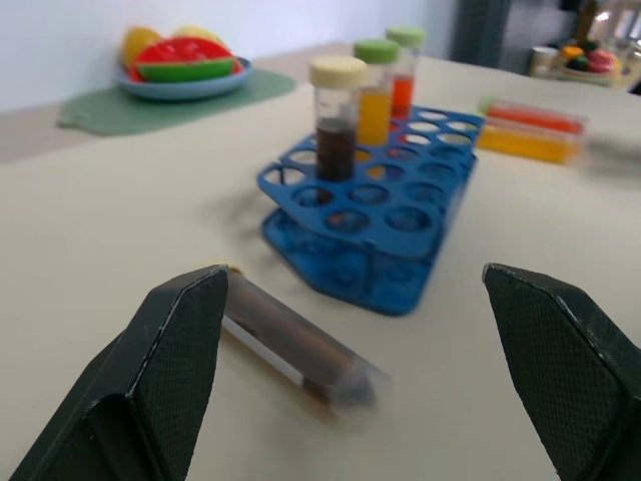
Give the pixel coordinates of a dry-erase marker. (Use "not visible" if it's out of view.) not visible
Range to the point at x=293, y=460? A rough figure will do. 17 centimetres
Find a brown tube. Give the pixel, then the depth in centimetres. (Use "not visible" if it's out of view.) x=295, y=345, 19 centimetres
